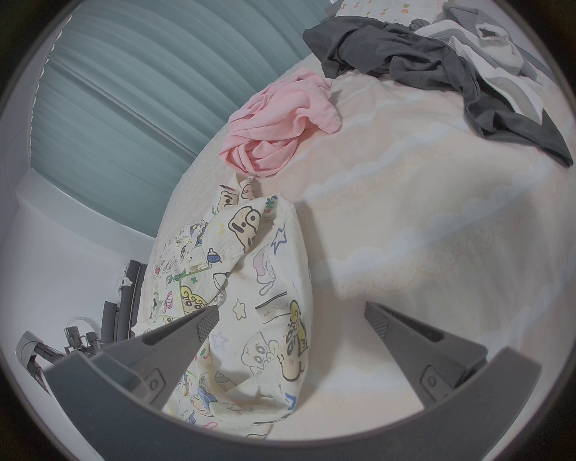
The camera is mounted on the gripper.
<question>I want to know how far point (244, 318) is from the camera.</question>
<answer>5.5 in</answer>
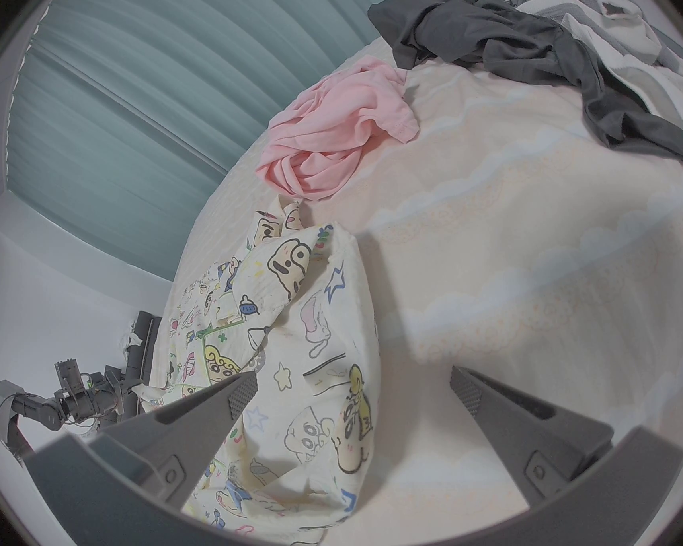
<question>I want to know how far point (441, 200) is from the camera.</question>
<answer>4.8 in</answer>
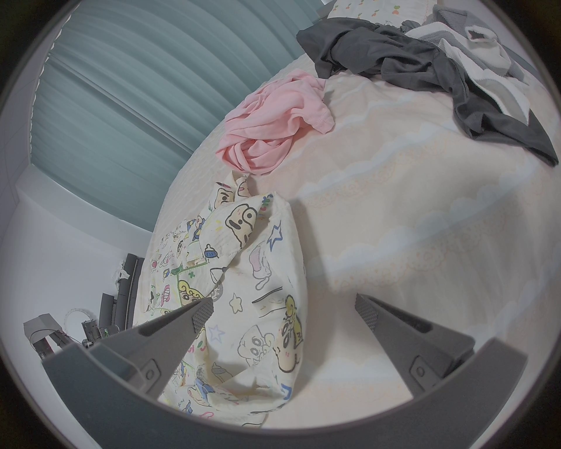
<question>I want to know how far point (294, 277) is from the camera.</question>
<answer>3.9 in</answer>
